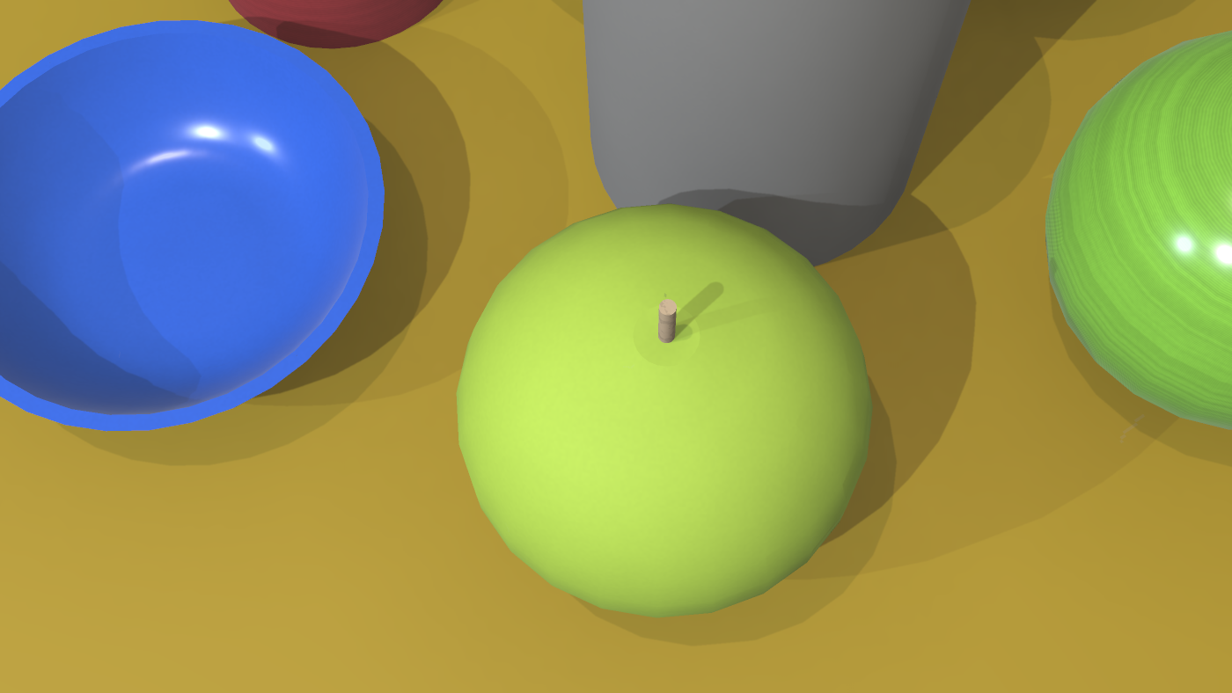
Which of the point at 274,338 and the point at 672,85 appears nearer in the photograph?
the point at 672,85

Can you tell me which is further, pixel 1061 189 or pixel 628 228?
pixel 1061 189

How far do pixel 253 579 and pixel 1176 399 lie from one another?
0.17 metres

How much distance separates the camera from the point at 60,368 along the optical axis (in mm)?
271

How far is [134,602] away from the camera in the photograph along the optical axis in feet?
0.87

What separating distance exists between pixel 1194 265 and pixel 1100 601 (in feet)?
0.22

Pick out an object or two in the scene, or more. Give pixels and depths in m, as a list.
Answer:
- bowl (176, 222): 0.289 m

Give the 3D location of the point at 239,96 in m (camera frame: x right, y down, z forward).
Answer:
(-0.075, -0.050, 0.291)

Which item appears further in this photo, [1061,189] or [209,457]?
[209,457]

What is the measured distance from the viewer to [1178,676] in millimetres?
257

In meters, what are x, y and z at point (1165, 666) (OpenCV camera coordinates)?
(0.097, 0.057, 0.257)

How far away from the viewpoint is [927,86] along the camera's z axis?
0.25 metres

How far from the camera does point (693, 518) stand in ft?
0.70

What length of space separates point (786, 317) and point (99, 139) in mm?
152

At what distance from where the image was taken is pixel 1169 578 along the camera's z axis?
263mm

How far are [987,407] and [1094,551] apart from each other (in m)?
0.03

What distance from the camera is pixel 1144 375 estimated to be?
0.804 feet

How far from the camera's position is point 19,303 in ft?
0.91
